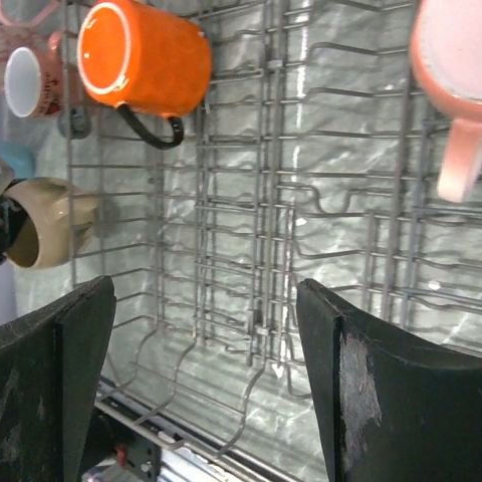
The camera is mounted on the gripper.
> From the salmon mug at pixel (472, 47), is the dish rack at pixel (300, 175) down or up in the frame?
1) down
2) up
1) down
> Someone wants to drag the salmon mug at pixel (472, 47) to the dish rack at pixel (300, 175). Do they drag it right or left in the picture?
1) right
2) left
2) left
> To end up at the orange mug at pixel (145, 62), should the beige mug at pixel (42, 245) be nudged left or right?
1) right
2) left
1) right
